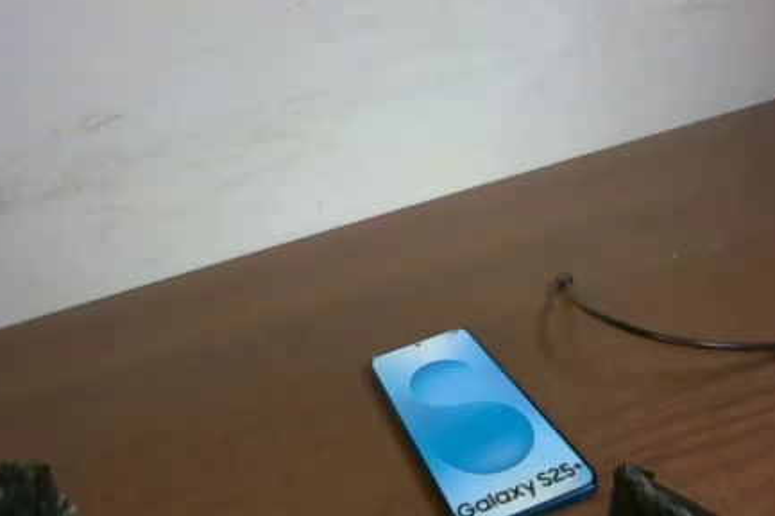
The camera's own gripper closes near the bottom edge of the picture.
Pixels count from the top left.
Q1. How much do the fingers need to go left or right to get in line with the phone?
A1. Right by 8.6 centimetres

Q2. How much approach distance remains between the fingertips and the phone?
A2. 16.0 centimetres

